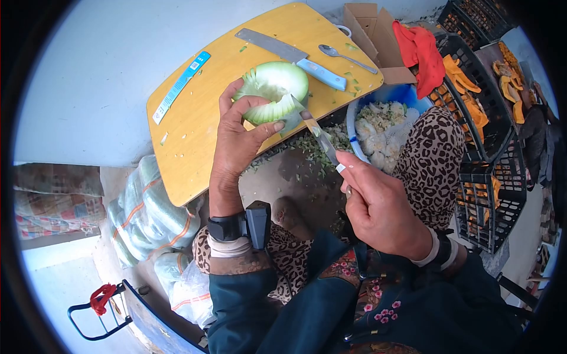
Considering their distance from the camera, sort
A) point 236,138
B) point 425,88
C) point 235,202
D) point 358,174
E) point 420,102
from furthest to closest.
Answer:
point 420,102 → point 425,88 → point 235,202 → point 236,138 → point 358,174

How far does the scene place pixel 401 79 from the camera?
402 millimetres

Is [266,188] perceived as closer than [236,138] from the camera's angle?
No

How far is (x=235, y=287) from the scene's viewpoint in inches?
8.98

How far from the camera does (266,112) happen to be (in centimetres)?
24.3

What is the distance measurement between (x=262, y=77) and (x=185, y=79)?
297 mm

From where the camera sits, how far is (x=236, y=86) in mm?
243

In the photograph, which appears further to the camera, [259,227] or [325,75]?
[325,75]

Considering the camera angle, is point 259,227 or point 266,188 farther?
point 266,188

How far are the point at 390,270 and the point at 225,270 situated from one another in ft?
0.78

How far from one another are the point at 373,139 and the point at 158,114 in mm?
670

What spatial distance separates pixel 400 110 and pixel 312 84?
407 mm

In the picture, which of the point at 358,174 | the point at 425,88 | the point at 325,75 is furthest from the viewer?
the point at 425,88

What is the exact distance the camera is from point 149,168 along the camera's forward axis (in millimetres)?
511

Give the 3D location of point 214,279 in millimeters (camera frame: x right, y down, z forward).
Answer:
(-115, 148, 229)

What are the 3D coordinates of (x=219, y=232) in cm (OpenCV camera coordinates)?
(-9.6, 6.7, 22.6)

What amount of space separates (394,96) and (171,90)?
0.75 m

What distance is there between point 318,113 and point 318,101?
2.6cm

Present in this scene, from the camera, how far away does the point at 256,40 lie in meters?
0.36

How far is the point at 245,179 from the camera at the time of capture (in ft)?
2.24

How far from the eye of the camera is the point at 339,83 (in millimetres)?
312

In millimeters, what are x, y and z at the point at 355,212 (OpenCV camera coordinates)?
(71, 33, 188)

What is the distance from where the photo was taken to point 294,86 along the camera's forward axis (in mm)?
246
